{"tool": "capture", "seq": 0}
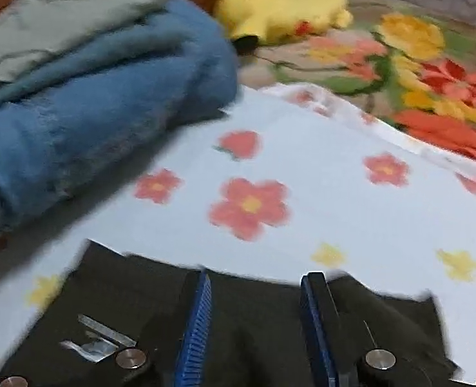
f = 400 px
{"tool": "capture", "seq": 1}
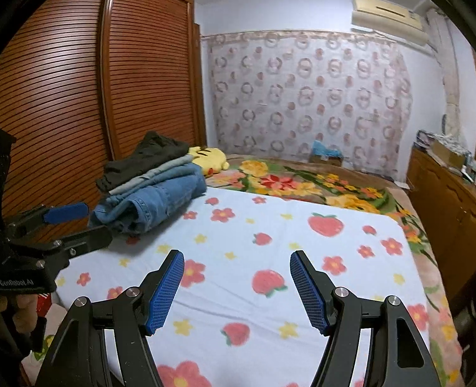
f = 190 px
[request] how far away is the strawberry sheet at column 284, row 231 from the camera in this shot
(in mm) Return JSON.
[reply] {"answer_mm": 360}
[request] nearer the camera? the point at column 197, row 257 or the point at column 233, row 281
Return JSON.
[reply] {"answer": "point at column 233, row 281"}
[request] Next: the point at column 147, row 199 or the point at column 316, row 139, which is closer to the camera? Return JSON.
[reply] {"answer": "point at column 147, row 199"}
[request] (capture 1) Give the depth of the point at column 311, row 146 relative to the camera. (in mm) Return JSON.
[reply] {"answer_mm": 1844}
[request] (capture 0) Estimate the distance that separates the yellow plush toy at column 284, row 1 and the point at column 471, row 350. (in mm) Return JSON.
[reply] {"answer_mm": 845}
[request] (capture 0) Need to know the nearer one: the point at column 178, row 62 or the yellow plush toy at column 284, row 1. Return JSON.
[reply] {"answer": "point at column 178, row 62"}
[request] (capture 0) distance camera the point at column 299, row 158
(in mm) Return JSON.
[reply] {"answer_mm": 271}
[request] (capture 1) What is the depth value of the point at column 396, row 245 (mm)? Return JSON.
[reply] {"answer_mm": 285}
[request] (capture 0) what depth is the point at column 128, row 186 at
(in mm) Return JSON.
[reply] {"answer_mm": 266}
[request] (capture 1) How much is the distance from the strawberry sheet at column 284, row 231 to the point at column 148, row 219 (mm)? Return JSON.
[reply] {"answer_mm": 243}
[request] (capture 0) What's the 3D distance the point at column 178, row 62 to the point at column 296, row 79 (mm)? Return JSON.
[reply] {"answer_mm": 534}
